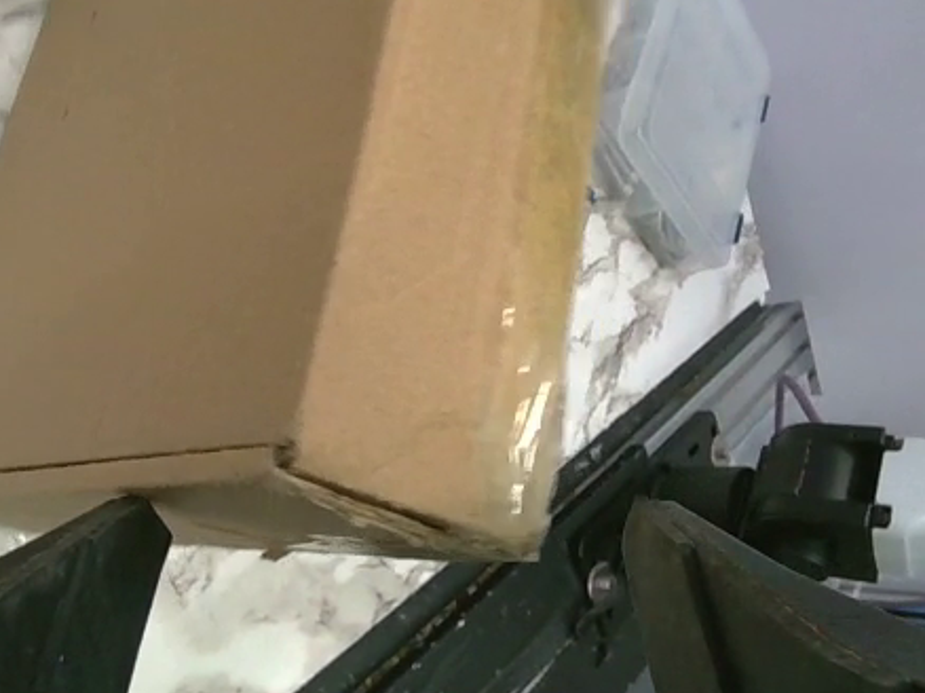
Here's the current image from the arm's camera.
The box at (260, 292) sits 0.046 meters from the gripper's fingertips.
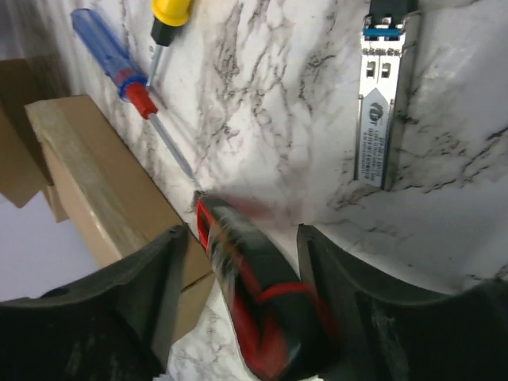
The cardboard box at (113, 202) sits 0.179 meters from the gripper's fingertips.
